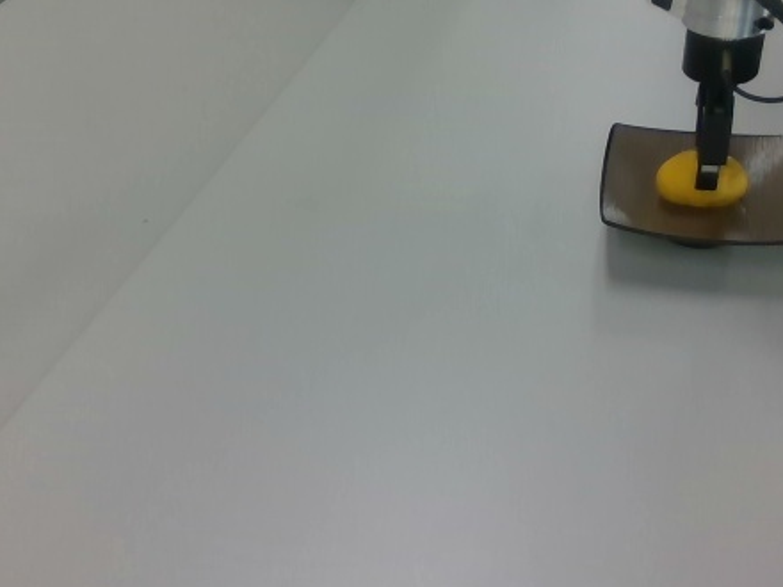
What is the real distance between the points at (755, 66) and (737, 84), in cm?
2.4
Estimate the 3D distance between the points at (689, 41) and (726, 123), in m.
0.091
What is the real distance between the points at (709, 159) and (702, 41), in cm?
11.8
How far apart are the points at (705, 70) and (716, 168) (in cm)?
10.4
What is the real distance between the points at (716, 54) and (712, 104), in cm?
5.5
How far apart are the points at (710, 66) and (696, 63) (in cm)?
1.6
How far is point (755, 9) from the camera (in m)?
1.033
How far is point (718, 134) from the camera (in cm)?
108.3
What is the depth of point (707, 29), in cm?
105.5
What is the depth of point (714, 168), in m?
1.120
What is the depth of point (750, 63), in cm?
107.6
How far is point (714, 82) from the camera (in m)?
1.087
